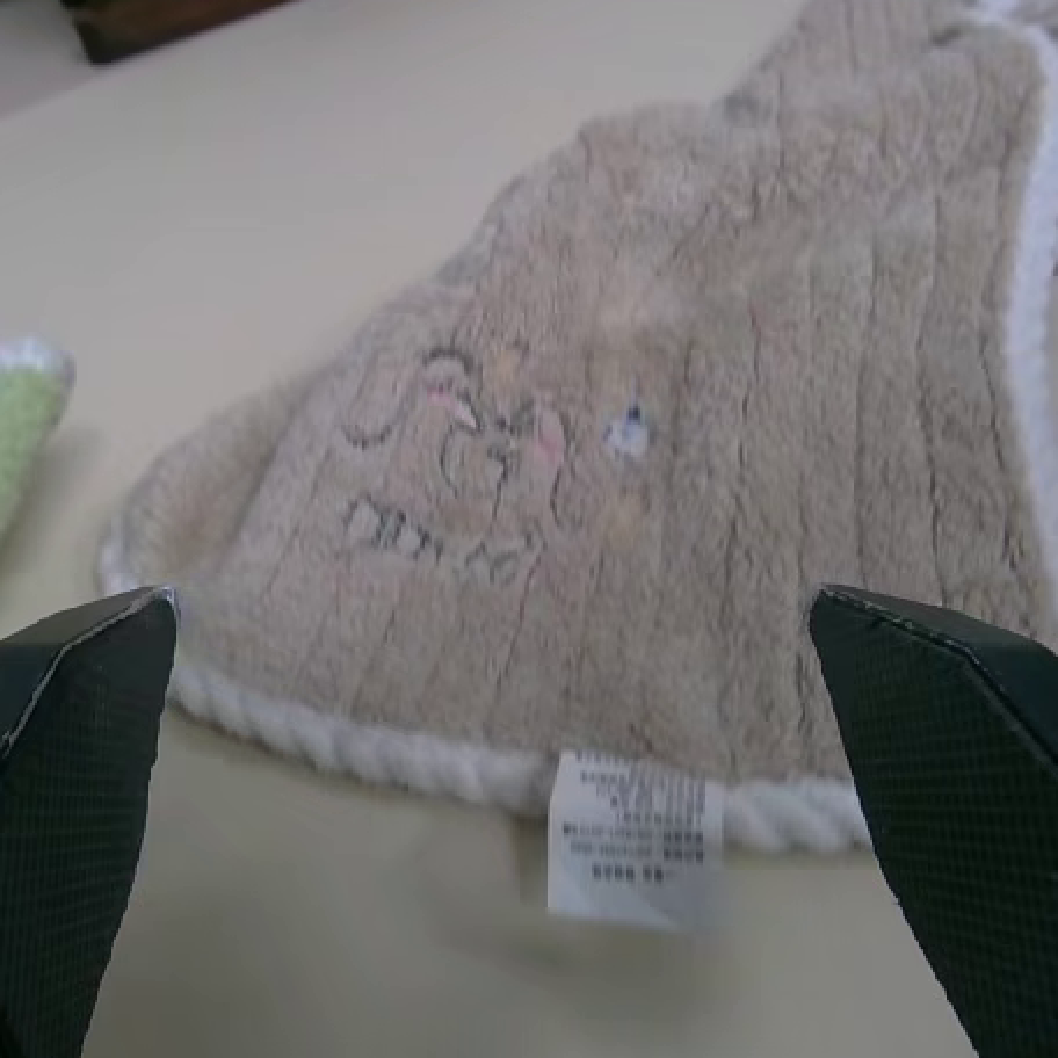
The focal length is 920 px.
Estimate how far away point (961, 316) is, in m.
0.19
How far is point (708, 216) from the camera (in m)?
0.23
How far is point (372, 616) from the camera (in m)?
0.17
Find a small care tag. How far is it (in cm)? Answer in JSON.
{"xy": [632, 827], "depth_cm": 13.4}
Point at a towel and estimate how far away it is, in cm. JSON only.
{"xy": [720, 372], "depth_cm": 19.1}
